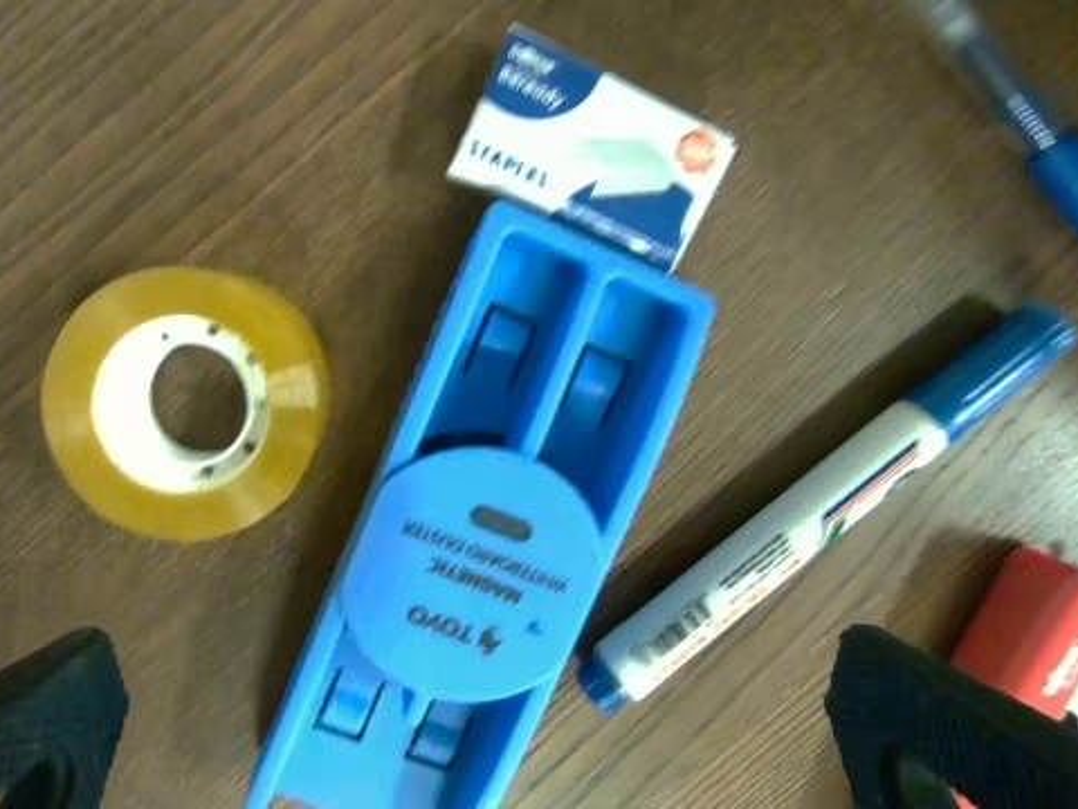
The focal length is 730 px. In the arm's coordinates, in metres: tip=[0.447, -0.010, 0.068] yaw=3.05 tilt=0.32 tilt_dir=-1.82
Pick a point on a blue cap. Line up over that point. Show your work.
Blue cap: pixel (960, 396)
Going straight down, the gripper lands at: (464, 540)
Gap right in the picture ≈ 0.113 m
Gap up in the picture ≈ 0.027 m
Picture right, in the arm's axes = (cos(yaw), sin(yaw)) = (cos(3.05), sin(3.05)) = (-0.996, 0.091)
Picture up, in the arm's axes = (-sin(yaw), cos(yaw)) = (-0.091, -0.996)
Move = gap right · picture right + gap up · picture up = 0.113 · (-0.996, 0.091) + 0.027 · (-0.091, -0.996) = (-0.115, -0.017) m
Goal = tip + move = (0.447, -0.010) + (-0.115, -0.017) = (0.332, -0.027) m
Length of the move = √((-0.115)² + (-0.017)²) = 0.116 m
Lined up before the move (within 0.02 m)? 0.116 ≥ 0.02, so no
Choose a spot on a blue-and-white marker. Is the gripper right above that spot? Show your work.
Blue-and-white marker: pixel (670, 630)
Going straight down, the gripper lands at: (464, 540)
Gap right in the picture ≈ 0.048 m
Gap up in the picture ≈ -0.026 m
Picture right, in the arm's axes = (cos(yaw), sin(yaw)) = (cos(3.05), sin(3.05)) = (-0.996, 0.091)
Picture up, in the arm's axes = (-sin(yaw), cos(yaw)) = (-0.091, -0.996)
Move = gap right · picture right + gap up · picture up = 0.048 · (-0.996, 0.091) + (-0.026) · (-0.091, -0.996) = (-0.045, 0.030) m
Goal = tip + move = (0.447, -0.010) + (-0.045, 0.030) = (0.402, 0.020) m
Length of the move = √((-0.045)² + 0.030²) = 0.054 m
Lined up (within 0.02 m)? 0.054 ≥ 0.02, so no
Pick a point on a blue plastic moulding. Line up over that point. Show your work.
Blue plastic moulding: pixel (569, 333)
Going straight down, the gripper lands at: (464, 540)
Gap right in the picture ≈ 0.021 m
Gap up in the picture ≈ 0.041 m
Picture right, in the arm's axes = (cos(yaw), sin(yaw)) = (cos(3.05), sin(3.05)) = (-0.996, 0.091)
Picture up, in the arm's axes = (-sin(yaw), cos(yaw)) = (-0.091, -0.996)
Move = gap right · picture right + gap up · picture up = 0.021 · (-0.996, 0.091) + 0.041 · (-0.091, -0.996) = (-0.025, -0.039) m
Goal = tip + move = (0.447, -0.010) + (-0.025, -0.039) = (0.422, -0.049) m
Length of the move = √((-0.025)² + (-0.039)²) = 0.046 m
Lined up before the move (within 0.02 m)? 0.046 ≥ 0.02, so no
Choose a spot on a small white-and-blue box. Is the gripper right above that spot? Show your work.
Small white-and-blue box: pixel (580, 147)
Going straight down, the gripper lands at: (464, 540)
Gap right in the picture ≈ 0.023 m
Gap up in the picture ≈ 0.078 m
Picture right, in the arm's axes = (cos(yaw), sin(yaw)) = (cos(3.05), sin(3.05)) = (-0.996, 0.091)
Picture up, in the arm's axes = (-sin(yaw), cos(yaw)) = (-0.091, -0.996)
Move = gap right · picture right + gap up · picture up = 0.023 · (-0.996, 0.091) + 0.078 · (-0.091, -0.996) = (-0.030, -0.076) m
Goal = tip + move = (0.447, -0.010) + (-0.030, -0.076) = (0.417, -0.086) m
Length of the move = √((-0.030)² + (-0.076)²) = 0.082 m
Lined up (within 0.02 m)? 0.082 ≥ 0.02, so no
